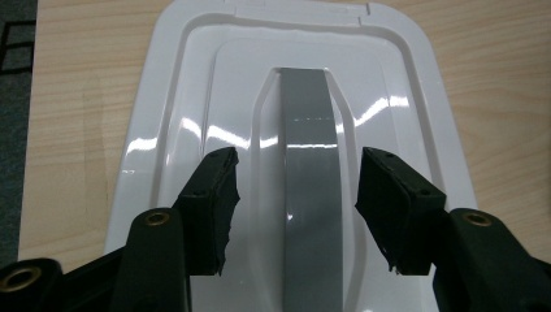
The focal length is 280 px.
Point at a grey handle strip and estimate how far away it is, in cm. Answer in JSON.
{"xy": [312, 284], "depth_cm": 11.5}
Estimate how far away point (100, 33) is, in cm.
16.9
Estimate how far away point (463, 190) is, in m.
0.149
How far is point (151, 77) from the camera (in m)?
0.152
